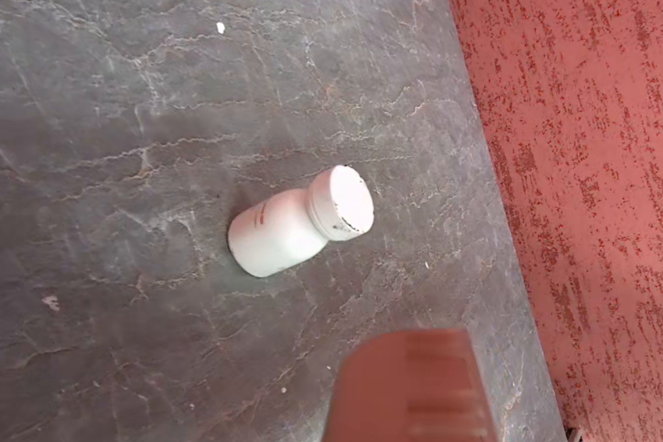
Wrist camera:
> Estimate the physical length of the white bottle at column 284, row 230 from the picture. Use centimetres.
7.7 centimetres
